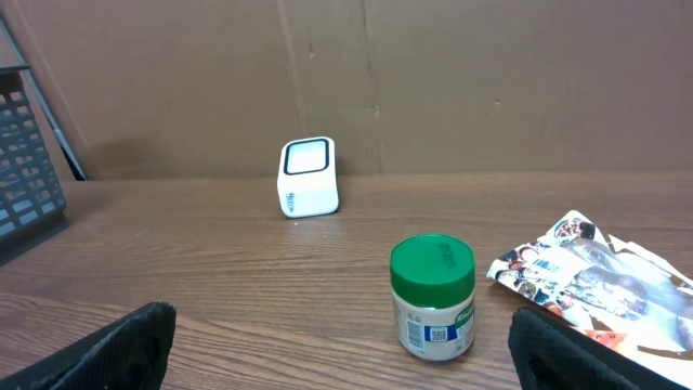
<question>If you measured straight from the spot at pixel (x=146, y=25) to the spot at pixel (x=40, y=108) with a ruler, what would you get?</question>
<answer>467mm.</answer>
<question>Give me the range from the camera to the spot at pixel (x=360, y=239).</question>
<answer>467mm.</answer>
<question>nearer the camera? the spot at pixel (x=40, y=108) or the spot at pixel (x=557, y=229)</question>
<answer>The spot at pixel (x=557, y=229).</answer>
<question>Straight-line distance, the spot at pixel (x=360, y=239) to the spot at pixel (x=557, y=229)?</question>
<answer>229mm.</answer>
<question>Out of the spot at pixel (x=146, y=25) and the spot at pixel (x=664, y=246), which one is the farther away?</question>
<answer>The spot at pixel (x=146, y=25).</answer>
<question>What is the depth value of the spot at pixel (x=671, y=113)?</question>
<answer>482mm.</answer>
